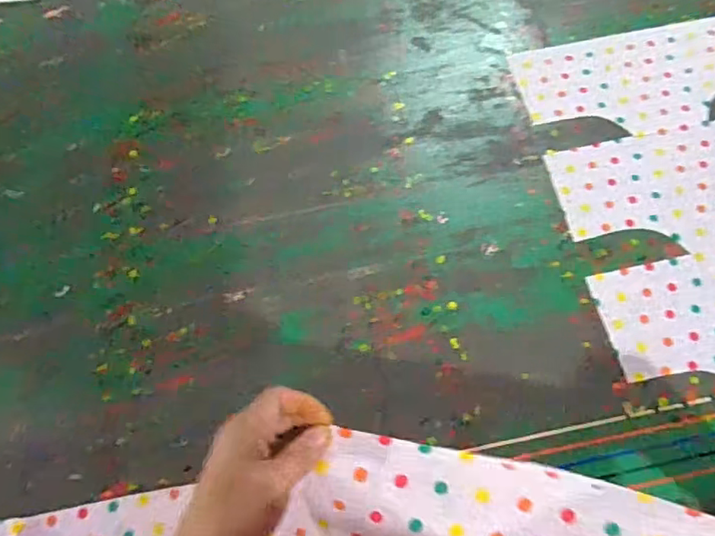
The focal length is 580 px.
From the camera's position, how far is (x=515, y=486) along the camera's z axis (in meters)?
0.386

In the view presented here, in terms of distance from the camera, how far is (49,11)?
91.6 cm

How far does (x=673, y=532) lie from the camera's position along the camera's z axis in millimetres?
345

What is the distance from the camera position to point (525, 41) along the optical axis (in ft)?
2.531

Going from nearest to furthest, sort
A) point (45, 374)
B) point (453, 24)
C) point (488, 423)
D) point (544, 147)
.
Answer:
1. point (488, 423)
2. point (45, 374)
3. point (544, 147)
4. point (453, 24)

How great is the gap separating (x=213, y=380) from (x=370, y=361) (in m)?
0.164

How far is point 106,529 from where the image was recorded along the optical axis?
0.552 metres

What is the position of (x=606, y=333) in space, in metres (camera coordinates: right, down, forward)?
(0.260, 0.068, 0.585)

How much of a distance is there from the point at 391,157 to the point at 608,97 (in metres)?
0.288

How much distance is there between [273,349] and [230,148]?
27.5 cm

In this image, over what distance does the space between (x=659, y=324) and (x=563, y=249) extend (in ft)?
0.416

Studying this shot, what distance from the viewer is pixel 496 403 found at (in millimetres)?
567

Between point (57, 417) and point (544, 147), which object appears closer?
point (57, 417)

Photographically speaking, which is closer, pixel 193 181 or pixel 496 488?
pixel 496 488

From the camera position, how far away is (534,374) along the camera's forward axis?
0.578 meters

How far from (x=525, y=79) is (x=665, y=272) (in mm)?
311

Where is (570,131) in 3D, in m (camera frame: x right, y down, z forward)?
(0.265, -0.169, 0.699)

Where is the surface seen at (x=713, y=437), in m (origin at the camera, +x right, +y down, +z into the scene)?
(0.340, 0.162, 0.529)

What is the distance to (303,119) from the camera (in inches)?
29.63

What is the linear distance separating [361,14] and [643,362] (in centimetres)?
59.8

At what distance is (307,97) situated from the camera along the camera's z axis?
0.770m

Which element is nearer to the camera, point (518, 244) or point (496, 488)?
point (496, 488)

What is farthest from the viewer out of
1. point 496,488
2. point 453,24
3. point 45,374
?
point 453,24
